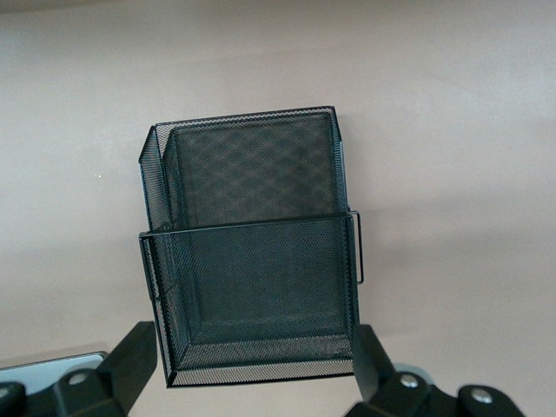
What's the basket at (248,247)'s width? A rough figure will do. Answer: Just about 10 inches.
